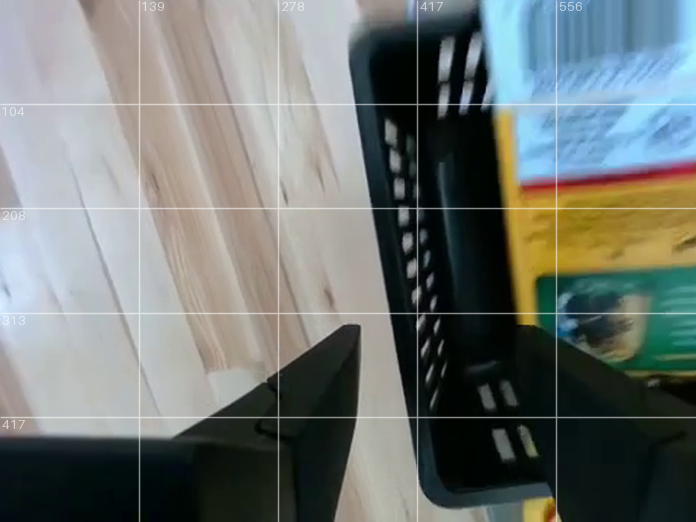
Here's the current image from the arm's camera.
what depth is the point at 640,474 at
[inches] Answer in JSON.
{"estimate_in": 2.2}
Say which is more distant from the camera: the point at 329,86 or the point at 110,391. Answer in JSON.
{"estimate": "point at 110,391"}
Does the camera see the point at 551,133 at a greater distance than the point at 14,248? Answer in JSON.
{"estimate": false}
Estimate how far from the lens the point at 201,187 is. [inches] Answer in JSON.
{"estimate_in": 13.0}
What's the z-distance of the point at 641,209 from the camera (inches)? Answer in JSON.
{"estimate_in": 4.0}
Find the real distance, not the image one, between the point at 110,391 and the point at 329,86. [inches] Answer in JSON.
{"estimate_in": 10.5}
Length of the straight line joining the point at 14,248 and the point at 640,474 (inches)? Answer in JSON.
{"estimate_in": 16.0}
